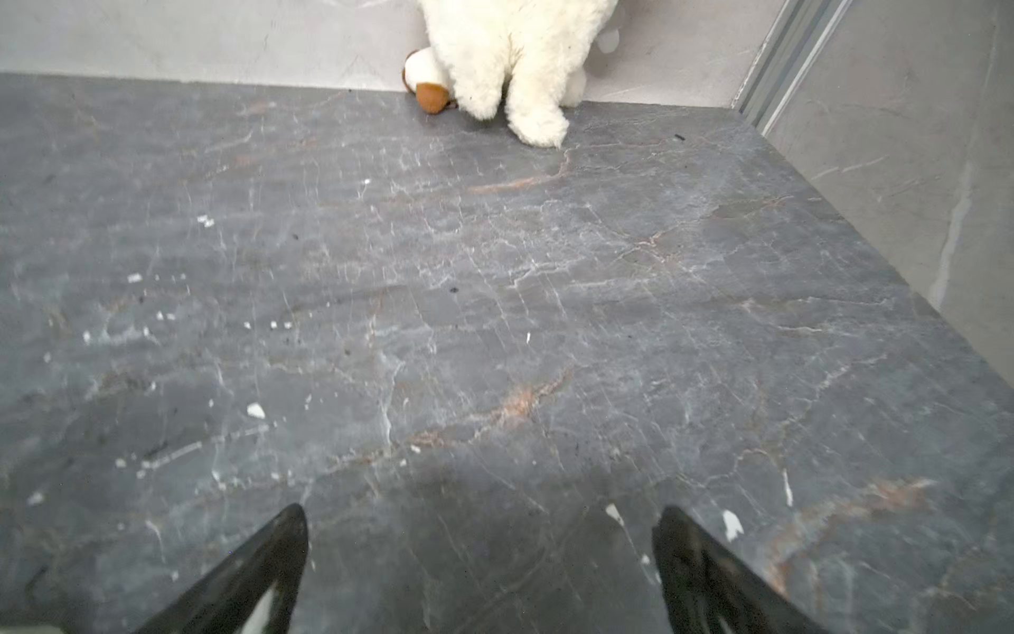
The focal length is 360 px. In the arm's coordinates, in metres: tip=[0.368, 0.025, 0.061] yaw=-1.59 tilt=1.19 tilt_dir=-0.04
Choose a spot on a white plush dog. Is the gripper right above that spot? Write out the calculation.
White plush dog: pixel (498, 40)
Spot straight below the gripper: (482, 557)
Offset right in the image ≈ 0.004 m
Offset up in the image ≈ 0.292 m
Image right, in the arm's axes = (cos(yaw), sin(yaw)) = (cos(-1.59), sin(-1.59)) = (-0.019, -1.000)
Image up, in the arm's axes = (-sin(yaw), cos(yaw)) = (1.000, -0.019)
Move = offset right × image right + offset up × image up = 0.004 × (-0.019, -1.000) + 0.292 × (1.000, -0.019) = (0.292, -0.010) m
Goal = tip + move = (0.368, 0.025) + (0.292, -0.010) = (0.660, 0.015) m
Length of the move = √(0.292² + (-0.010)²) = 0.292 m
Lined up (within 0.02 m)? 0.292 ≥ 0.02, so no
